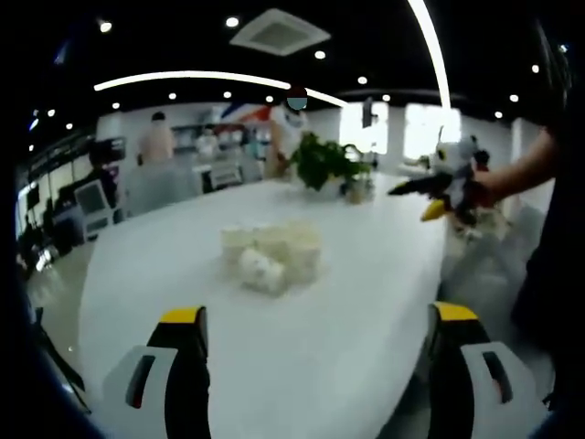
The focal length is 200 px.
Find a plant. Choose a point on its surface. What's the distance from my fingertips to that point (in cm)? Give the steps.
Where the fingertips would meet: pixel (306, 299), depth ~ 12.4 cm
Plant: pixel (320, 162), depth ~ 79.6 cm
Ahead = object depth - fingertip depth = 79.6 - 12.4 = 67.2 cm
Right of the fingertips ~ 4.4 cm
Down from the fingertips ~ -31.2 cm
Straight-line distance = sqrt(ahead**2 + right**2 + down**2) = sqrt(67.2**2 + 4.4**2 + (-31.2)**2) = 74.2 cm
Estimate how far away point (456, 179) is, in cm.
27.7
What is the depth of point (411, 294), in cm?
34.1
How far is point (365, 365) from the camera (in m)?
0.213
